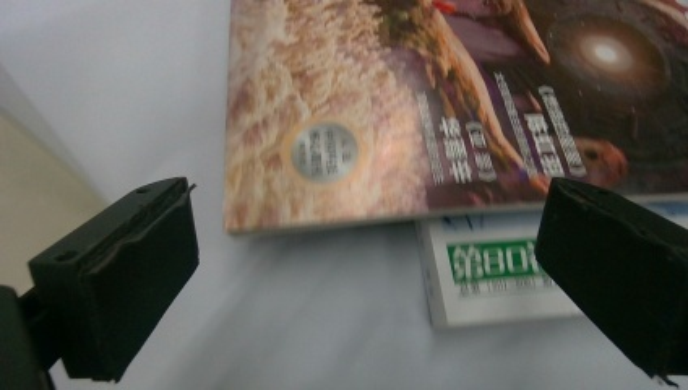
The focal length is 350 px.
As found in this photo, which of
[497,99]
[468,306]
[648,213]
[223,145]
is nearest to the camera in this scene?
[648,213]

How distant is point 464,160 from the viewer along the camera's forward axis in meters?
0.125

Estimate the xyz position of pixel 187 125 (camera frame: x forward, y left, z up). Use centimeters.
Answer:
(16.0, 7.1, 3.1)

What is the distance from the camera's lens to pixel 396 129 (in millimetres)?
129

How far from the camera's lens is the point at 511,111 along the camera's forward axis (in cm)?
13.4

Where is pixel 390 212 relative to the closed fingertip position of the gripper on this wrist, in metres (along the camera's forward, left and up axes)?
(0.005, -0.006, -0.004)

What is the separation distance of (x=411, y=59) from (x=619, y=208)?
0.097 meters

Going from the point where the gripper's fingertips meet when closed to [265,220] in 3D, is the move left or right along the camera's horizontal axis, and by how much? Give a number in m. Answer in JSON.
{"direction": "left", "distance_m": 0.035}

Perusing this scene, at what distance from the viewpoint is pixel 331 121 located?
13.0 cm

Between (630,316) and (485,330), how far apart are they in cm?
7.1

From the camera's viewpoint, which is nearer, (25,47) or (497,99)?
(497,99)

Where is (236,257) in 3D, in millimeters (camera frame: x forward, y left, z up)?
(137, 42, -24)

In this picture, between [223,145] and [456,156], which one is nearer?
[456,156]

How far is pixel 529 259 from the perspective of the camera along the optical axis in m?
0.124

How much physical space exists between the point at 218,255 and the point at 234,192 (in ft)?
0.106

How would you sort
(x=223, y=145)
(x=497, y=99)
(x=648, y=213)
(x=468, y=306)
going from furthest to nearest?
(x=223, y=145) > (x=497, y=99) > (x=468, y=306) > (x=648, y=213)

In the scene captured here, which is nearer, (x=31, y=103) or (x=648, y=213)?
(x=648, y=213)

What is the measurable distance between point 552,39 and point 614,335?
0.435 ft

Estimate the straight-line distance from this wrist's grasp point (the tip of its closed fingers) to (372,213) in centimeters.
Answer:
0.6

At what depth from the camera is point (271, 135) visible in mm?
128

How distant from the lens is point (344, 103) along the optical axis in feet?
0.437

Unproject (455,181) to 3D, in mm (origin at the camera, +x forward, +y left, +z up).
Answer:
(121, -39, 5)

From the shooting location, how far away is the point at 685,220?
0.134m

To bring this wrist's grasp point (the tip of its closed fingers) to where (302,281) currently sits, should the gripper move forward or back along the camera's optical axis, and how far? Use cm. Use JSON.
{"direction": "forward", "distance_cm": 2.2}

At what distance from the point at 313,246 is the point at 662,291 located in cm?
10.4

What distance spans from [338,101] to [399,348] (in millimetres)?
93

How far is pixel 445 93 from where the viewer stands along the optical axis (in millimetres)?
136
